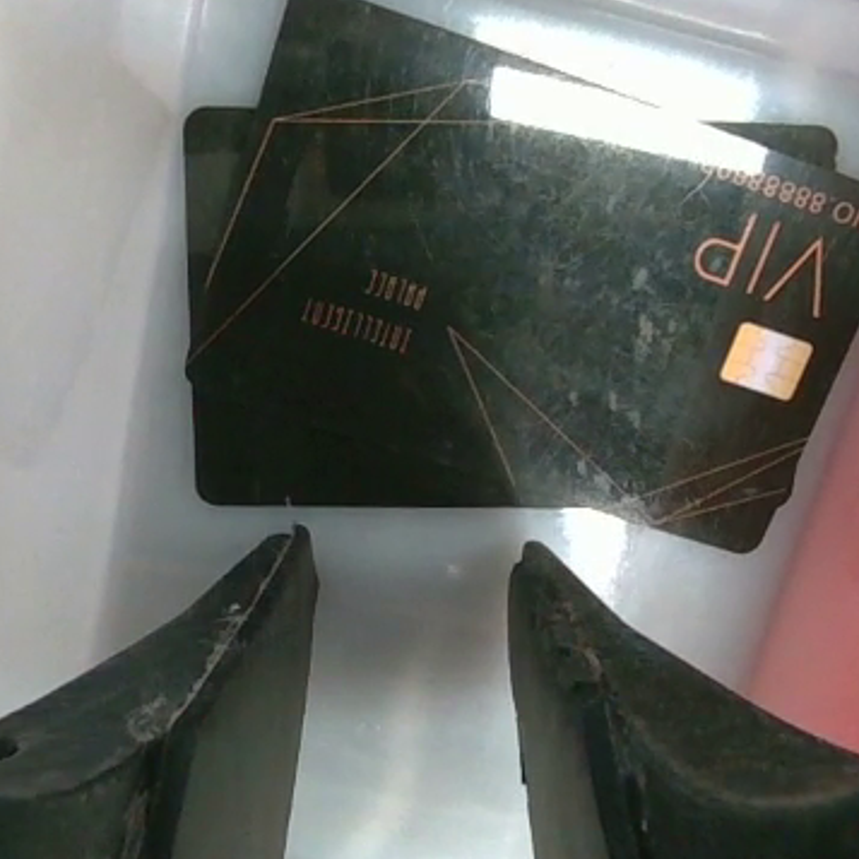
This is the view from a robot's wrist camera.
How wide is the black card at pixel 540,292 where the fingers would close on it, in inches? About 2.1 in
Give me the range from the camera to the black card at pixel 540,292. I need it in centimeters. About 13.8 cm
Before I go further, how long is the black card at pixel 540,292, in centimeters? About 8.4 cm
